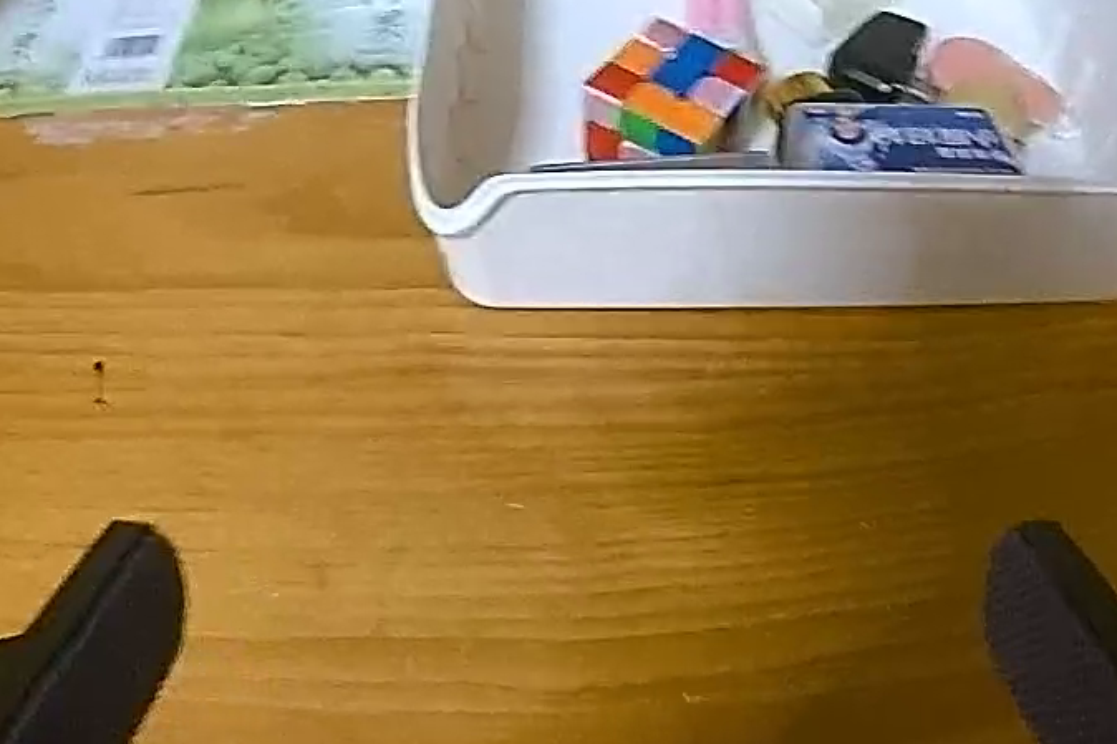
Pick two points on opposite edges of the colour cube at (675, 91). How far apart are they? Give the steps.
Real size: about 6.7 cm
Edge pixels: (584, 91), (753, 91)
Apparent size = 753 - 584 = 169 px
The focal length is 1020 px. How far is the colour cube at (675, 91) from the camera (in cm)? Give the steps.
Depth = focal length * real size / apparent size = 1020 * 6.7 / 169 = 40.4 cm
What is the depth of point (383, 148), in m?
0.45
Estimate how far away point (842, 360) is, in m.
0.38
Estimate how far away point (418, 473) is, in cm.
35.4
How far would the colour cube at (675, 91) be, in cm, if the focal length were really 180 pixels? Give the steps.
Depth = focal length * real size / apparent size = 180 * 6.7 / 169 = 7.1 cm
